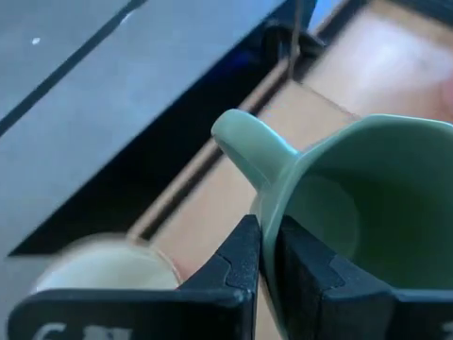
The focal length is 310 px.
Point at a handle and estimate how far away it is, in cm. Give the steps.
Position in the image: (255, 147)
Edge pixels: (234, 163), (267, 126)
Apparent size = √((267 - 234)² + (163 - 126)²) = 50 px
Physical size ≈ 2.1 cm
Depth = focal length · physical size / apparent size = 310 · 2.1 / 50 = 13.0 cm
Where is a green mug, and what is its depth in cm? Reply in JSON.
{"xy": [395, 189], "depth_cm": 13.4}
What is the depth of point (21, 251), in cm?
49.1
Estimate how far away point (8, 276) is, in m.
1.06
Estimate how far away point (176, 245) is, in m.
0.27
